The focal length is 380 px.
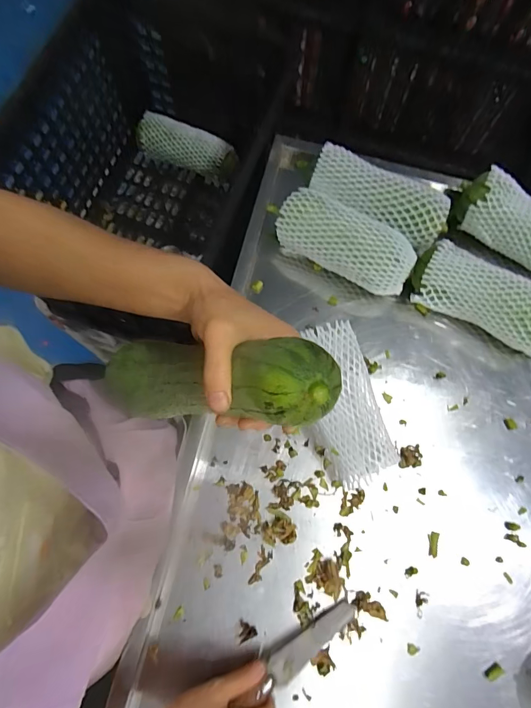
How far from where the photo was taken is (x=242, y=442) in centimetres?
46.6

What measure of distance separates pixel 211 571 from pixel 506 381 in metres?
0.447

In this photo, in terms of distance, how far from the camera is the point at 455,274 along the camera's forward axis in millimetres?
474

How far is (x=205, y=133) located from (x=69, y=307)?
1.436 feet

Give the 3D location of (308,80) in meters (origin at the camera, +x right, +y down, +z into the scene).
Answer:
(0.117, -0.704, 1.064)

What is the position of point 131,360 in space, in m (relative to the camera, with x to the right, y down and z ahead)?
(-0.116, 0.008, 0.344)

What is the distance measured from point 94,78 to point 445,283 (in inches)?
25.54

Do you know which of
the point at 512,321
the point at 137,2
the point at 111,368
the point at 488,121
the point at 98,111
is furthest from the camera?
the point at 488,121

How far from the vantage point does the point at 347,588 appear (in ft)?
1.371

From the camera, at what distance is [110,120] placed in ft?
2.480

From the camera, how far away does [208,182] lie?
840 mm

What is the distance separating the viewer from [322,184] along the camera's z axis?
51.6 cm

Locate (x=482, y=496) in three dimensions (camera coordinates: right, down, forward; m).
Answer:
(0.271, 0.180, 0.452)

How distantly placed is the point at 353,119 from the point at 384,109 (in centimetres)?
8.9

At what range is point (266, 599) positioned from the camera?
414 millimetres

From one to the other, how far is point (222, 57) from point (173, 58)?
0.094 meters

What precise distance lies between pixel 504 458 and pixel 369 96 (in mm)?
1000

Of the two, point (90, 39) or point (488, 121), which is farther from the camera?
point (488, 121)

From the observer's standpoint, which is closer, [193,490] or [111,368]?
[111,368]

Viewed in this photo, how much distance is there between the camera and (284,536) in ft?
1.408

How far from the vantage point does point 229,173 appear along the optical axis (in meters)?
0.816

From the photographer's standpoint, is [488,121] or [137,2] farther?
[488,121]

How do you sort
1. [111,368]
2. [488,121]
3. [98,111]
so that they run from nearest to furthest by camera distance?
[111,368], [98,111], [488,121]
